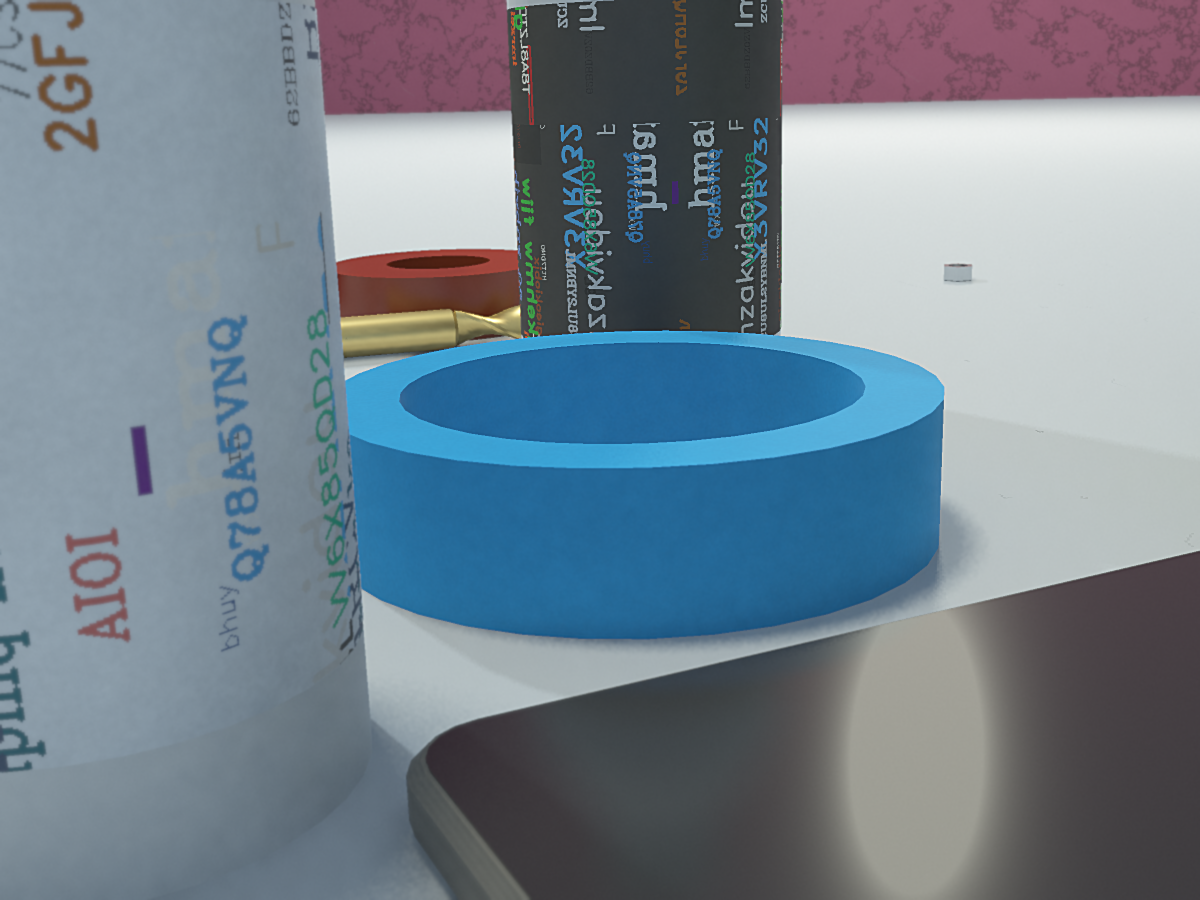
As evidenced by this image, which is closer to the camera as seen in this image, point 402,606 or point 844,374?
point 402,606

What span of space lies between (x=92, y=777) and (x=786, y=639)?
9.3cm

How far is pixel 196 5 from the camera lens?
11.9 cm

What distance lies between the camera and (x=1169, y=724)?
5.61 inches

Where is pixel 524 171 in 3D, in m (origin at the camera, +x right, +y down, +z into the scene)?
(-0.017, -0.062, 0.311)

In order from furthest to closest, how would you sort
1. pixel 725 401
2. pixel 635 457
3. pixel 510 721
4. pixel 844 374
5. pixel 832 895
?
pixel 725 401 > pixel 844 374 > pixel 635 457 > pixel 510 721 > pixel 832 895

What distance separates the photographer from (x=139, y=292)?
12.0 cm

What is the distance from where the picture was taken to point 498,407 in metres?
0.26

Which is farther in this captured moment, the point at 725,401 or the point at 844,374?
the point at 725,401

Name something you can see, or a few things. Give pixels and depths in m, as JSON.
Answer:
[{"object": "nut", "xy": [957, 272], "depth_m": 0.489}]

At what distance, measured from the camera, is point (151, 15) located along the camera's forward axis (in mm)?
116

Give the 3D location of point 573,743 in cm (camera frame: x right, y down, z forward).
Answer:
(-0.3, 3.0, 14.2)

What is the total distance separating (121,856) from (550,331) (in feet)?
0.65

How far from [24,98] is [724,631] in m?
0.11

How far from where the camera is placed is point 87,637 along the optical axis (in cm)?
12.4

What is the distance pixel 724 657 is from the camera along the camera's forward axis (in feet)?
0.60

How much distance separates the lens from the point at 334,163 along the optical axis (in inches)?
52.16

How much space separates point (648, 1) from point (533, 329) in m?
0.08
